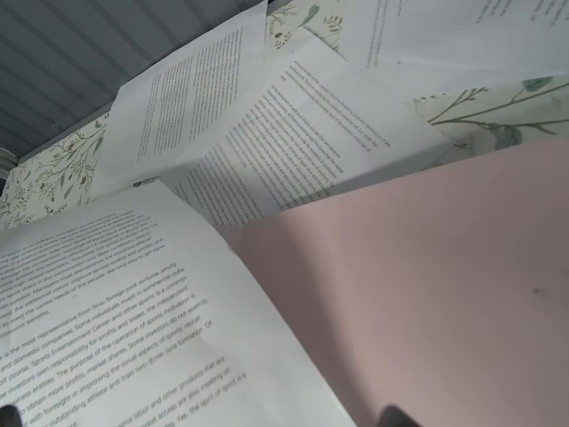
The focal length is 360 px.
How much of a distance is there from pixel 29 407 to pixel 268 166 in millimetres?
271

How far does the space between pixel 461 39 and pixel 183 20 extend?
35.2 cm

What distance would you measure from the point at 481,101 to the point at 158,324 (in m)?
0.269

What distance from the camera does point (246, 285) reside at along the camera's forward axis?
0.226 meters

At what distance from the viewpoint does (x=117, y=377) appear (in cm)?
17.7

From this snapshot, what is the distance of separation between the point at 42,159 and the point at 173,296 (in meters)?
0.601

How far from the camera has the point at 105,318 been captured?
193 millimetres

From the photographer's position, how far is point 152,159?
457 mm

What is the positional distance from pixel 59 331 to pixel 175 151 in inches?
11.51

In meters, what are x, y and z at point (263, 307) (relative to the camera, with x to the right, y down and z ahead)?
(-0.015, 0.054, 0.221)

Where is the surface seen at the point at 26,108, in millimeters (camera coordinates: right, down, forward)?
(-507, -195, 608)

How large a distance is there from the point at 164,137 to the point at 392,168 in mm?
295

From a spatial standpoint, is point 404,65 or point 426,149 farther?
point 404,65

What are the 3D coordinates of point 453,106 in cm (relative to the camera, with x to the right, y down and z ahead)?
(12.0, -7.4, 30.5)

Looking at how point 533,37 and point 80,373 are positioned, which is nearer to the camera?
point 80,373

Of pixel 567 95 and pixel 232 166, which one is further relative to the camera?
pixel 232 166

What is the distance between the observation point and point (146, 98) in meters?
0.517

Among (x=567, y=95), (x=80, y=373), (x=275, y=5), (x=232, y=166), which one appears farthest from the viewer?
(x=275, y=5)

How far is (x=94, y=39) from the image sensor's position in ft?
1.638

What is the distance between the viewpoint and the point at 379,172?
310 millimetres

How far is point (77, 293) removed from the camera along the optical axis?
0.651ft

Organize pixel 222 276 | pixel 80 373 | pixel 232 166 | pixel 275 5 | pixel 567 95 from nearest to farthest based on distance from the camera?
pixel 80 373 < pixel 222 276 < pixel 567 95 < pixel 232 166 < pixel 275 5

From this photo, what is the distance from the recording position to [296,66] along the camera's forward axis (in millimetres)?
391
